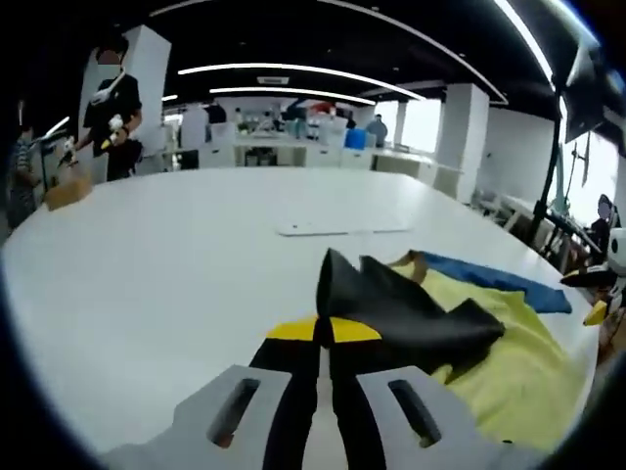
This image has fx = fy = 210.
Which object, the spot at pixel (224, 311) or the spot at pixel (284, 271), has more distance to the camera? the spot at pixel (284, 271)
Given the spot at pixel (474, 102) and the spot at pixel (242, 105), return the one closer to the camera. the spot at pixel (474, 102)
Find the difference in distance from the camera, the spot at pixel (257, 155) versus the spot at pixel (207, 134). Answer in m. approx. 2.62 m
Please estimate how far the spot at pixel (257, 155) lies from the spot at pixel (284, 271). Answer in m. approx. 4.75 m
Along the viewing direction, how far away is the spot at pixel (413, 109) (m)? approx. 4.73 m
